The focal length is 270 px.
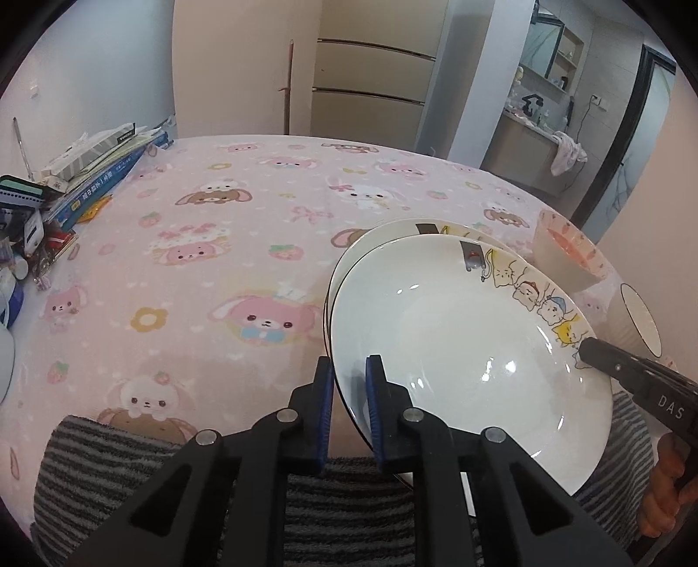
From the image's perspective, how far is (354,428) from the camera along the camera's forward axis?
0.151 m

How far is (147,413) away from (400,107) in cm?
134.7

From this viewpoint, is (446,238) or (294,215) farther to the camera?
(294,215)

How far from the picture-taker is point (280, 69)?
3.266 feet

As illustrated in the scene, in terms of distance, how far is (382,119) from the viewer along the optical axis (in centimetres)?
105.7

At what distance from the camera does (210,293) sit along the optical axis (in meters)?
0.196

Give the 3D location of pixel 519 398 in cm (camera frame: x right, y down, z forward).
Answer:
(12.6, 7.7, 15.8)

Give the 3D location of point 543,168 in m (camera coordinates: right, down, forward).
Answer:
(1.321, -0.850, 1.309)

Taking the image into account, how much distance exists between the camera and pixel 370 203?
308mm

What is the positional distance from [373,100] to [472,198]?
0.947 meters

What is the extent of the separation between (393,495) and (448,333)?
0.385ft

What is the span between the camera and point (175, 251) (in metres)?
0.219

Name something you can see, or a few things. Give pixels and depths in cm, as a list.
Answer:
- white plate (458, 349): 17.9 cm
- matching plate (392, 229): 20.8 cm

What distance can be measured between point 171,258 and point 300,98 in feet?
4.472

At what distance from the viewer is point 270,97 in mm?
1224

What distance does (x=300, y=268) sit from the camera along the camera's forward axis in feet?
0.746

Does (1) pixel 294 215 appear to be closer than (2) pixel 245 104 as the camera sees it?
Yes

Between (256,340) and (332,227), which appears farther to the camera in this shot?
(332,227)
